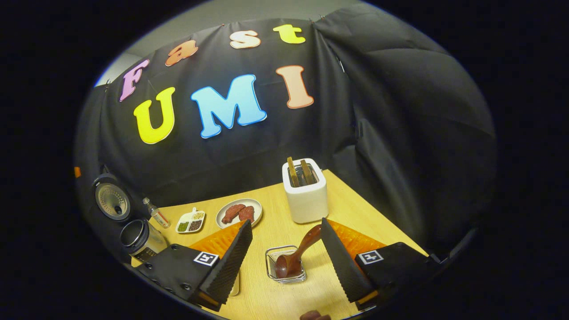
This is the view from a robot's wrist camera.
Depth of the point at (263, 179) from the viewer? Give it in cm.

It's about 80.0 cm away.

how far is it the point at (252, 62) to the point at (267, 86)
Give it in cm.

~20.0 cm

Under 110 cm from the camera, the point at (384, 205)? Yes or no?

yes

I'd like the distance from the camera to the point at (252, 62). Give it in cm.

The camera is 59.7 cm from the point at (252, 62).

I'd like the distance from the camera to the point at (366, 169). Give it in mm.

It's roughly 787 mm from the lens.

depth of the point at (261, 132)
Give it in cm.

Looks like 72.6 cm.

